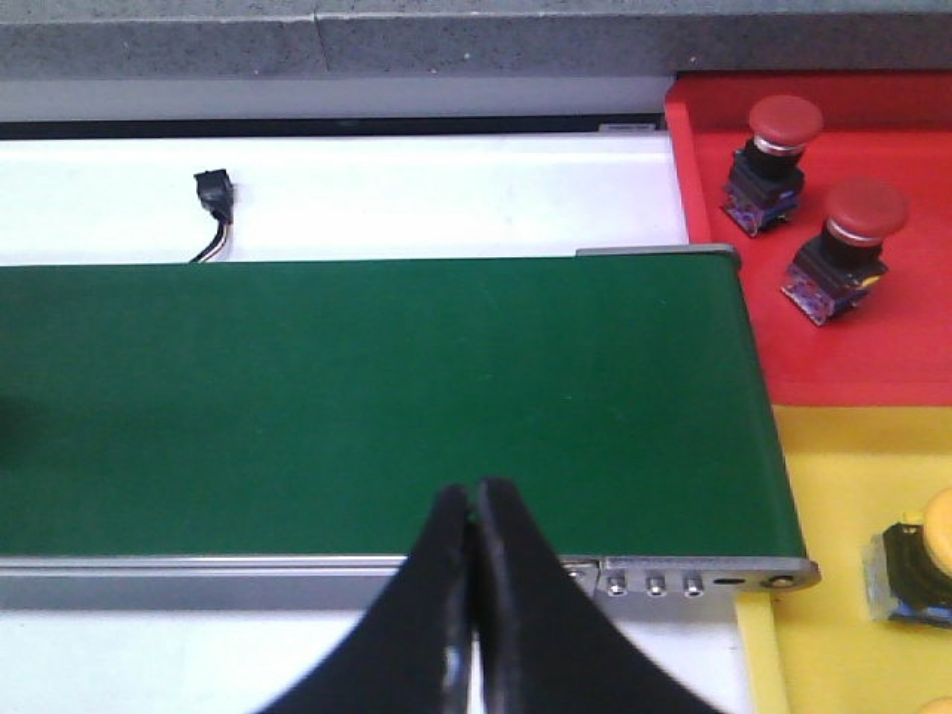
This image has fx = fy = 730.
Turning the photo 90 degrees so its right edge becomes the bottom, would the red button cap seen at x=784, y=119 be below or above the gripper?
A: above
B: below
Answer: B
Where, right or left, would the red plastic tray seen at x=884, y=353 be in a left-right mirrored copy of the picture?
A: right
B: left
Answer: B
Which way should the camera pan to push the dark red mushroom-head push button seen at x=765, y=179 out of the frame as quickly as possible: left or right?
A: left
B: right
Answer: A
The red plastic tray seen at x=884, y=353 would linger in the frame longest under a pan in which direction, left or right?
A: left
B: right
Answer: B
